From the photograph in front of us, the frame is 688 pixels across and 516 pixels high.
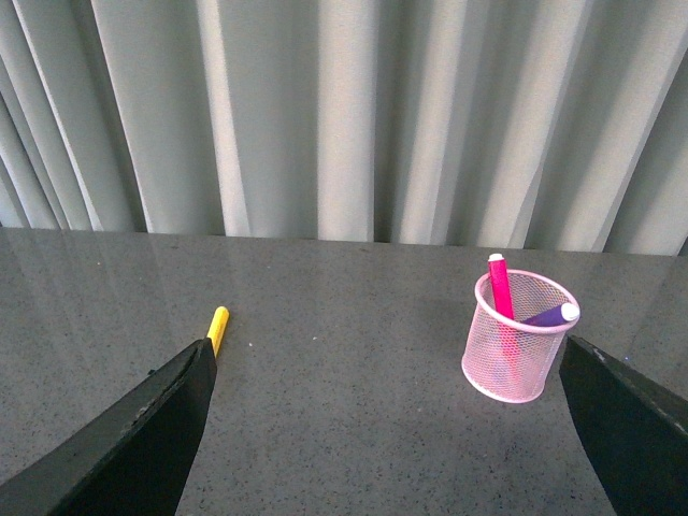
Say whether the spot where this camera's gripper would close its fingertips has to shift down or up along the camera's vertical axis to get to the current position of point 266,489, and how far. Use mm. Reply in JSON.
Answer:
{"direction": "down", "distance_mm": 152}

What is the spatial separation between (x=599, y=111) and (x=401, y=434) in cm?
50.9

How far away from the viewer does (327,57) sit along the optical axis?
0.530 m

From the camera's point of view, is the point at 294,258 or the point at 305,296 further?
the point at 294,258

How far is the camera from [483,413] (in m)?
0.395

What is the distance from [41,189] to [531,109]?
718 millimetres

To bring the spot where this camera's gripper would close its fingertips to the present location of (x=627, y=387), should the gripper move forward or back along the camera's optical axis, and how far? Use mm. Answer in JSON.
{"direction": "back", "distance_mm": 22}

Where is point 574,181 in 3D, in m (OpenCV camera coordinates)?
(0.346, -0.125, 0.639)

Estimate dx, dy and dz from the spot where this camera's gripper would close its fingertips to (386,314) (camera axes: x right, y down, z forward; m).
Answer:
(0.042, 0.039, 0.418)

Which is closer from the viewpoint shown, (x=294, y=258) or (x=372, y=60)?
(x=372, y=60)

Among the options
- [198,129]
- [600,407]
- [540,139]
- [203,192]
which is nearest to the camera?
[600,407]

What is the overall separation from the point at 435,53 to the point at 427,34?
0.024 m

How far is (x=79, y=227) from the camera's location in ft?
2.205

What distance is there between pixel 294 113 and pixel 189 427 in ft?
1.866

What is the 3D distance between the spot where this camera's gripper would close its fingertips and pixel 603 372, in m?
0.046

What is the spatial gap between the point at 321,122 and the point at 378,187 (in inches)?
5.39

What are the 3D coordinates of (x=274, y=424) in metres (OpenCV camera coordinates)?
(-0.062, 0.142, 0.379)

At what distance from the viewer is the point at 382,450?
35.9 centimetres

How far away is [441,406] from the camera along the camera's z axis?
40.0 centimetres

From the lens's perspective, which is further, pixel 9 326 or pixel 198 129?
pixel 198 129

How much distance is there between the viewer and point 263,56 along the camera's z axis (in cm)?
54.0

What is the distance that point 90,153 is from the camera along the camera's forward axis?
0.607m

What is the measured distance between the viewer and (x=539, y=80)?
529 mm

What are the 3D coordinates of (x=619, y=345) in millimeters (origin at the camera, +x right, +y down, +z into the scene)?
(314, 93, 485)

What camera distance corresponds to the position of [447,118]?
564mm

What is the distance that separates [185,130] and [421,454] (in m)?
0.527

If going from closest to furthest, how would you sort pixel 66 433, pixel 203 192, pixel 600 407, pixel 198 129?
1. pixel 600 407
2. pixel 66 433
3. pixel 198 129
4. pixel 203 192
